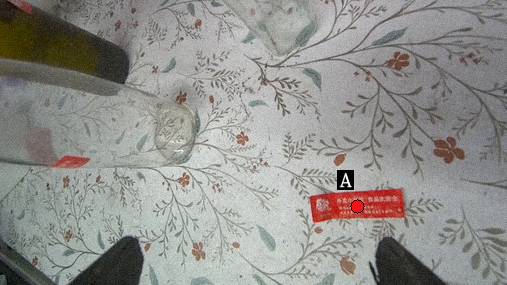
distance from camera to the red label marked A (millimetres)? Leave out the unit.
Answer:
212
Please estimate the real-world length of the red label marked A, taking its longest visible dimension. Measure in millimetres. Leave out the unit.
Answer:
74
